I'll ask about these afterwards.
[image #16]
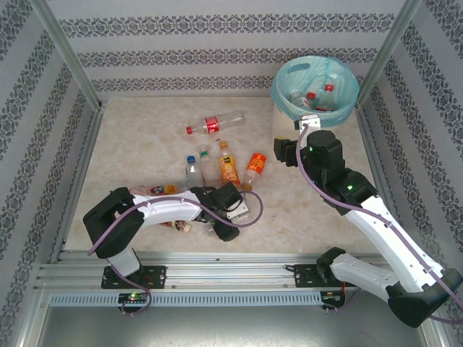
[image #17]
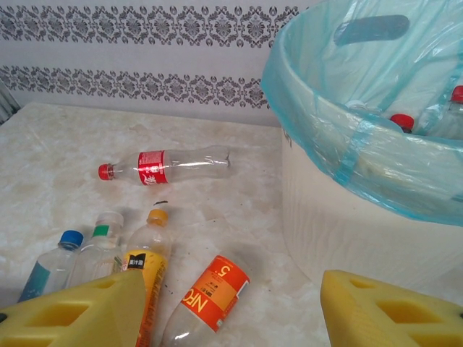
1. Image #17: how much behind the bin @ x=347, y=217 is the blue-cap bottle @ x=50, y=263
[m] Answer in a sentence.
The blue-cap bottle @ x=50, y=263 is more remote from the camera than the bin @ x=347, y=217 by 0.160 m.
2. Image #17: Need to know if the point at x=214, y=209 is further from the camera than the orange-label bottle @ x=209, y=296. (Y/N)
Y
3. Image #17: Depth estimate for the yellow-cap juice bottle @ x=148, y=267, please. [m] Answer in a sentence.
As far as I can tell, the yellow-cap juice bottle @ x=148, y=267 is 0.374 m from the camera.
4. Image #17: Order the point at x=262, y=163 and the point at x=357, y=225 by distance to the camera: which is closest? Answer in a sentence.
The point at x=262, y=163 and the point at x=357, y=225 differ in depth, and the closer of them is the point at x=357, y=225.
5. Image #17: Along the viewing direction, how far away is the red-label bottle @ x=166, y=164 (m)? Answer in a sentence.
Along the camera's viewing axis, the red-label bottle @ x=166, y=164 is 0.503 m out.
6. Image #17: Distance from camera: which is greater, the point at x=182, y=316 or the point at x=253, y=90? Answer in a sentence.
Out of the point at x=182, y=316 and the point at x=253, y=90, the one further from the camera is the point at x=253, y=90.
